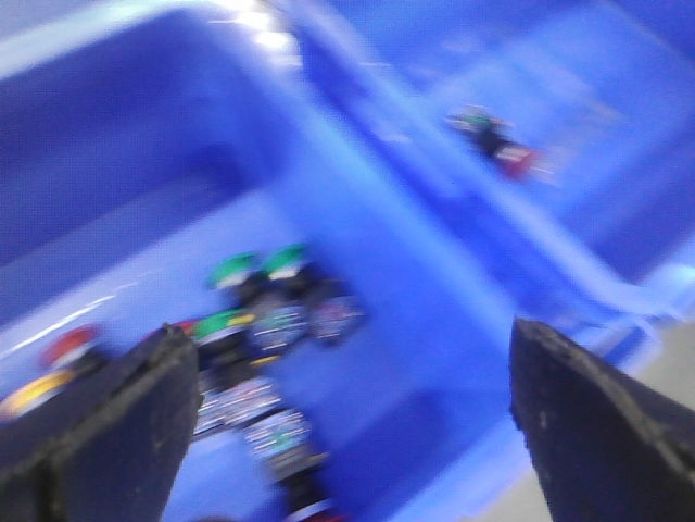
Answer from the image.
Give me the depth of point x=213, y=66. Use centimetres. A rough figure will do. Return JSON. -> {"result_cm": 37}
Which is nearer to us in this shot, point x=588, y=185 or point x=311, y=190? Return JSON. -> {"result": "point x=311, y=190"}
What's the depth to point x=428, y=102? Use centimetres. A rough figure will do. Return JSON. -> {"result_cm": 52}
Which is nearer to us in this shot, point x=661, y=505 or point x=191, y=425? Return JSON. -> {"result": "point x=661, y=505"}
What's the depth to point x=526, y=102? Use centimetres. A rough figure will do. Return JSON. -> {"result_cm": 53}
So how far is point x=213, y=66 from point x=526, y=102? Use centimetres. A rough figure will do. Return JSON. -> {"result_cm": 31}
